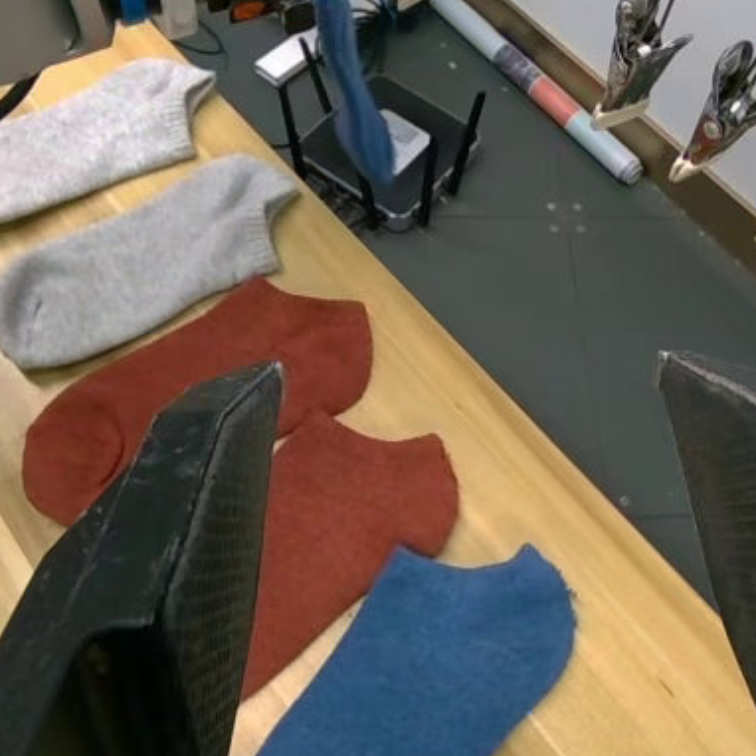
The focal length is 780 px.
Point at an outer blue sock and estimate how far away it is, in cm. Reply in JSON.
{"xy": [452, 650], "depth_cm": 36.0}
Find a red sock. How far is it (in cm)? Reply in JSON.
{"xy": [92, 430], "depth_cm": 39.1}
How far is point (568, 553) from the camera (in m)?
0.385
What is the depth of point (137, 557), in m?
0.064
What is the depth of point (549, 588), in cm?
37.3
